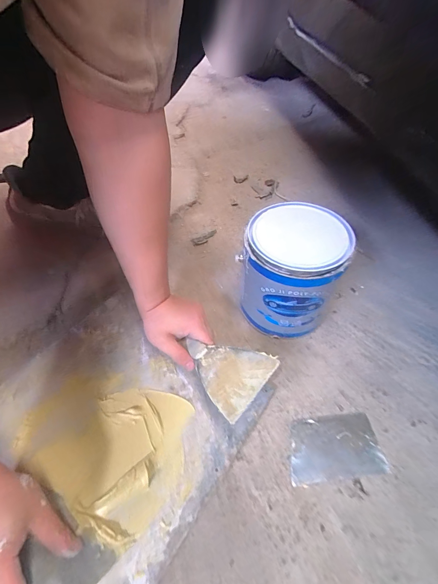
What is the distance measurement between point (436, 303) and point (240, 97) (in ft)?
3.54

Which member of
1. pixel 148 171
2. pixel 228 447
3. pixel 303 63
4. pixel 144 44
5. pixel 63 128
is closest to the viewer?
pixel 144 44

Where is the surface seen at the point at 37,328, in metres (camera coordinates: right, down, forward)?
(-0.305, 0.061, 0.479)

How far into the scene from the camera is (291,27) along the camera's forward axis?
83.6 centimetres

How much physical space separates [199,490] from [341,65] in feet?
2.87

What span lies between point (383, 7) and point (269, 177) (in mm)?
382

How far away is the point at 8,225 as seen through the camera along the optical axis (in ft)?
1.94

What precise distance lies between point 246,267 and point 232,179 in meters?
0.46

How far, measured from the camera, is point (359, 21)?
2.089 feet

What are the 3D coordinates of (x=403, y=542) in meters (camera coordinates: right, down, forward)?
(0.216, 0.294, 0.335)

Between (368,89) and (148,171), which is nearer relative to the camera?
(148,171)

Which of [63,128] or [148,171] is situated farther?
[63,128]

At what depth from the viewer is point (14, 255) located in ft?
1.81

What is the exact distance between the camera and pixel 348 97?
2.057 ft

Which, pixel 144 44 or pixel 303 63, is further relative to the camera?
pixel 303 63

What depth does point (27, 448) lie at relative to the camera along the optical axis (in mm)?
366

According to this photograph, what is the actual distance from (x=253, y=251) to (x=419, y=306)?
403 mm

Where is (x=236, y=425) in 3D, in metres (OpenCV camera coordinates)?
(0.024, 0.184, 0.391)

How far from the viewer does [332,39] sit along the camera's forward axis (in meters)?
0.69

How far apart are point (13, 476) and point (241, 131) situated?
3.504ft

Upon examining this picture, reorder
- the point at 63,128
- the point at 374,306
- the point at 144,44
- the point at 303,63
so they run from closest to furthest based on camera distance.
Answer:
1. the point at 144,44
2. the point at 63,128
3. the point at 374,306
4. the point at 303,63

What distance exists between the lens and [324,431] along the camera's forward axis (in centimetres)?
40.2

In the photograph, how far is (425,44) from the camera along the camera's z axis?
19.07 inches
